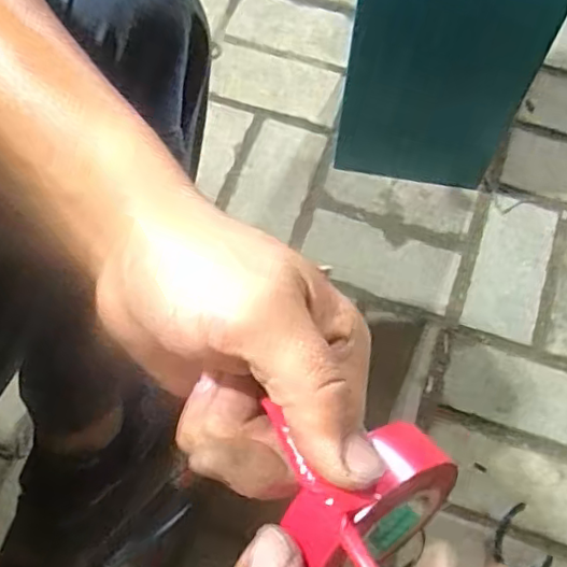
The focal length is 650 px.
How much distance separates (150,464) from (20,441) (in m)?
0.184

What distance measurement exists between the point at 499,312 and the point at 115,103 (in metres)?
0.589

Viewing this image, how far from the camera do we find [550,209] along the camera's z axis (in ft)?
2.598

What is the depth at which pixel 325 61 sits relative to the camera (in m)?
0.878

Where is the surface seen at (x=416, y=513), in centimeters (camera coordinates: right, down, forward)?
(4.4, 7.7, 20.7)

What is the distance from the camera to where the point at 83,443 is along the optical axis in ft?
1.781

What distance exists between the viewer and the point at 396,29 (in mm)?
636

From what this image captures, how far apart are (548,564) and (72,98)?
61.7cm

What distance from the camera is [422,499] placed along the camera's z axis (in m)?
0.204

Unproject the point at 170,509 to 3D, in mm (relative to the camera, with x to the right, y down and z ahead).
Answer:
(-106, 216, 598)

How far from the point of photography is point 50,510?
57.2 centimetres

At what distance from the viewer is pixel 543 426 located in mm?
677

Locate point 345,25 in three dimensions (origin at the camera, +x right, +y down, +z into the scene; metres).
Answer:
(0.086, -0.342, 0.911)

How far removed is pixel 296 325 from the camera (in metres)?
0.178

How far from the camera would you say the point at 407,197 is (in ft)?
2.585
